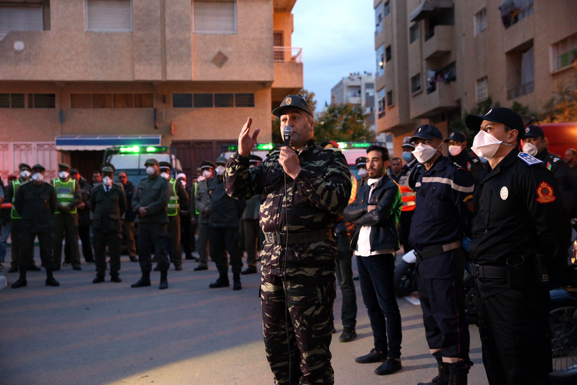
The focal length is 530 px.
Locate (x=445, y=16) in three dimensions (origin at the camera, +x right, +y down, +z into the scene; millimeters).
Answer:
(9446, -10600, 31906)

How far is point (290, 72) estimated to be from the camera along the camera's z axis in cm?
2642

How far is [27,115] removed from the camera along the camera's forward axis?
82.2ft

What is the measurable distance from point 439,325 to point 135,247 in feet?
36.3

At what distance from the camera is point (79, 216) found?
41.7ft

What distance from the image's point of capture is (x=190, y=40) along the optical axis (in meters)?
24.2

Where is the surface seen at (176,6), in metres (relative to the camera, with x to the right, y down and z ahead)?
(-5.09, -8.42, 24.05)

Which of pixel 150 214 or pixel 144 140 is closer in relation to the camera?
pixel 150 214

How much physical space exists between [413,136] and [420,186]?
510 mm

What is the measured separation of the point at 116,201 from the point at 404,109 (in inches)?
1157

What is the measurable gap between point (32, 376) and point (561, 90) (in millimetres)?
19344

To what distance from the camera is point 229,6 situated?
2530 cm

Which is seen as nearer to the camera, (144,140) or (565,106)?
(565,106)

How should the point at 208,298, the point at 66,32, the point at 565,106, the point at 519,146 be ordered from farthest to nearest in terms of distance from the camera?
the point at 66,32
the point at 565,106
the point at 208,298
the point at 519,146

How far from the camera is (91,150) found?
78.6 ft

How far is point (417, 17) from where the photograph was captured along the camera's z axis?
31.6 meters

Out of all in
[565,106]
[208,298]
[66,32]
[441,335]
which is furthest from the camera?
[66,32]

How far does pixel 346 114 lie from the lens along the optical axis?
37438mm

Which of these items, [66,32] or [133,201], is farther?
[66,32]

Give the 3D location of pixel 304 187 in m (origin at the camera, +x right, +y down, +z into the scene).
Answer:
(0.10, -0.03, 3.36)

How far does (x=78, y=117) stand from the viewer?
992 inches

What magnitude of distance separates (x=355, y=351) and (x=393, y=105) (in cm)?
3418

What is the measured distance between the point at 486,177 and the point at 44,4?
26715mm
